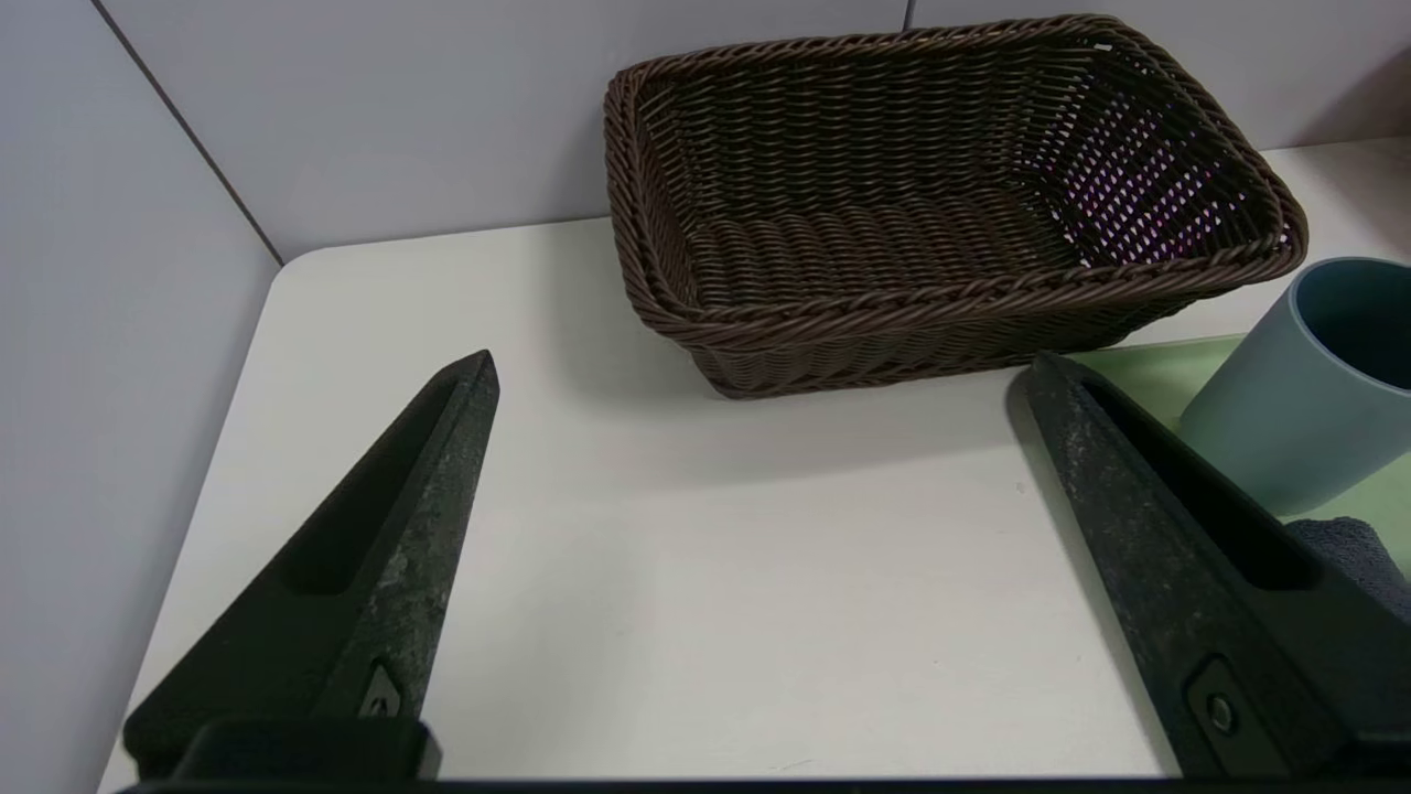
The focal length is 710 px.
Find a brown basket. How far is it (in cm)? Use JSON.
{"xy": [923, 202], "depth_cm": 45.2}
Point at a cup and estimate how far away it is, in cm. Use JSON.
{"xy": [1295, 420], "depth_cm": 27.2}
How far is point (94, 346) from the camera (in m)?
0.32
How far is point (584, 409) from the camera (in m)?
0.38
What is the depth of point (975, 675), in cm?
29.3
